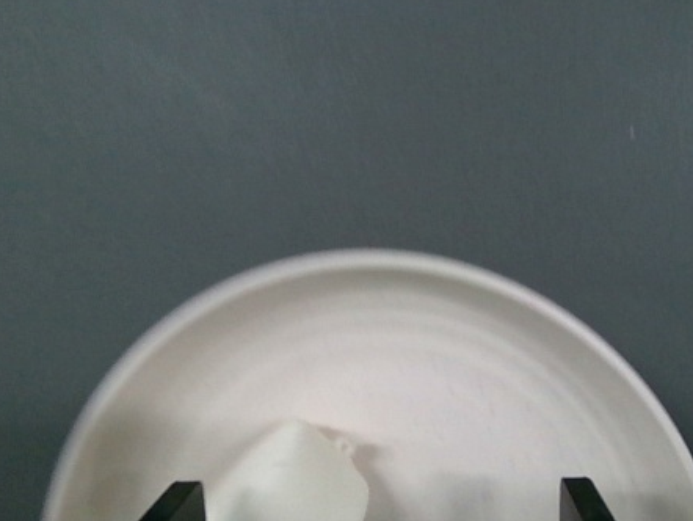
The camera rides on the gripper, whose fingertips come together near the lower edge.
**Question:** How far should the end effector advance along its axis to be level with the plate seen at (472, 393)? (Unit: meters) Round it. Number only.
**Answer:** 0.03

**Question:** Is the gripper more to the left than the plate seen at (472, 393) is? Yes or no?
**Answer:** Yes.

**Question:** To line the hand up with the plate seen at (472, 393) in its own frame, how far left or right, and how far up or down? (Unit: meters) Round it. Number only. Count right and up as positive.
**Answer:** 0.03, 0.03

